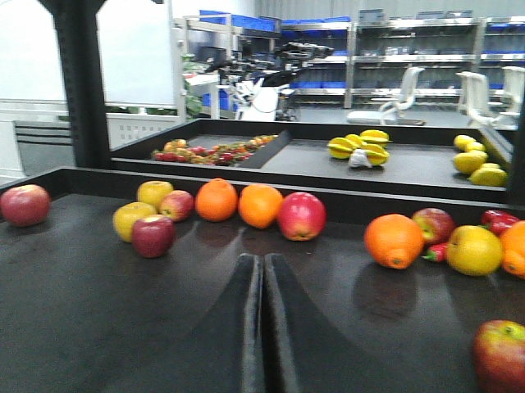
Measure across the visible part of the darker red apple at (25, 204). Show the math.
Real span ≈ 8.9 cm
Edges: (25, 185), (25, 226)
Span in the image = 226 - 185 = 41 px
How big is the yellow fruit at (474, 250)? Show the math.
Real span ≈ 8.0 cm
Edges: (470, 275), (479, 227)
Span in the image = √((479 - 470)² + (275 - 227)²) = 49 px
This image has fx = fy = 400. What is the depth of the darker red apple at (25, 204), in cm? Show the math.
Distance = focal length × real span / span in the image = 400 × 8.9 / 41 = 86.8 cm
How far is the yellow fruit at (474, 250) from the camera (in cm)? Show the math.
Distance = focal length × real span / span in the image = 400 × 8.0 / 49 = 65.3 cm
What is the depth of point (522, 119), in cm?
76.4
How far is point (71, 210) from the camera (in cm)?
99.0
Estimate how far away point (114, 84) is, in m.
1.81
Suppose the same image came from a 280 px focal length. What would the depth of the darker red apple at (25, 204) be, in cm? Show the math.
Distance = focal length × real span / span in the image = 280 × 8.9 / 41 = 60.8 cm
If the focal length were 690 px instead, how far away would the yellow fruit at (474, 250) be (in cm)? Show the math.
Distance = focal length × real span / span in the image = 690 × 8.0 / 49 = 112.7 cm
